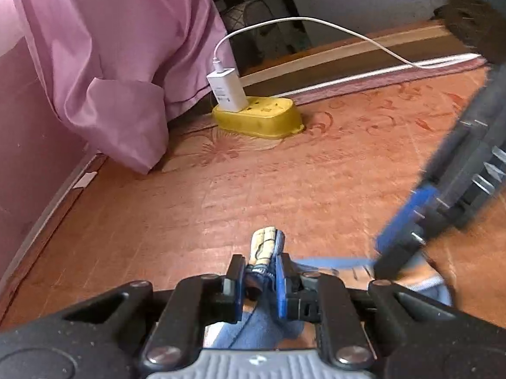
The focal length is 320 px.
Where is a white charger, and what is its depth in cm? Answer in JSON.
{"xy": [226, 90], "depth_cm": 43.2}
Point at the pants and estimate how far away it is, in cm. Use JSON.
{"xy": [265, 245], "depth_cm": 16.3}
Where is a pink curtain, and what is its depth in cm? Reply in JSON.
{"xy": [105, 27], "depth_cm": 47.5}
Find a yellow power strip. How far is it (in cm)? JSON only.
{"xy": [258, 116], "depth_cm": 41.5}
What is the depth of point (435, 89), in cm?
36.9
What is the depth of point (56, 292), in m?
0.32
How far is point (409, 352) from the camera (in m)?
0.06
